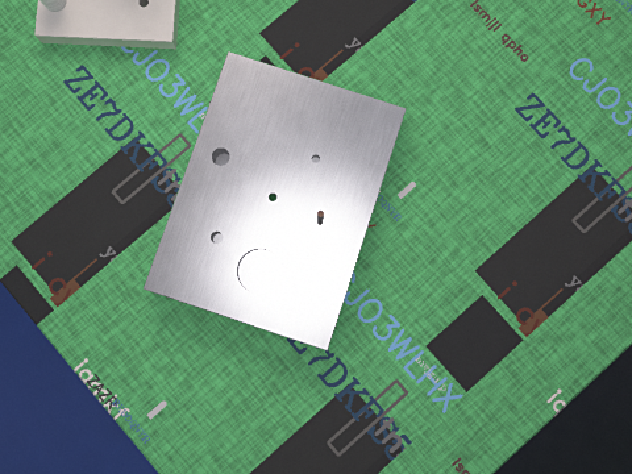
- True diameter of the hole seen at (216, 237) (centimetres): 1.0 centimetres
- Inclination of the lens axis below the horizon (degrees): 84 degrees
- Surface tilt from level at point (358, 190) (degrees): 0 degrees
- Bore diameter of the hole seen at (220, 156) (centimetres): 1.4 centimetres
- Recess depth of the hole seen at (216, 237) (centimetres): 1.4 centimetres
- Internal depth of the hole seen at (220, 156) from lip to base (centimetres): 2.0 centimetres
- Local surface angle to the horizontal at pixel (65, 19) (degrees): 0 degrees
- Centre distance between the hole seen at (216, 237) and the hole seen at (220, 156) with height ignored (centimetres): 6.4 centimetres
